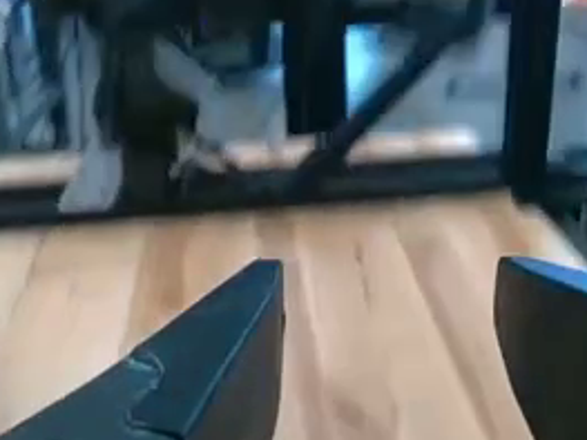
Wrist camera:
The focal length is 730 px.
[INFO] farther of the point at (x=110, y=322) and the point at (x=574, y=311): point at (x=110, y=322)
[INFO] the point at (x=251, y=423) depth (meters): 0.08
[INFO] the point at (x=128, y=208) depth value (meters): 0.69
[INFO] farther from camera (the point at (x=137, y=128) vs the point at (x=527, y=349)): point at (x=137, y=128)
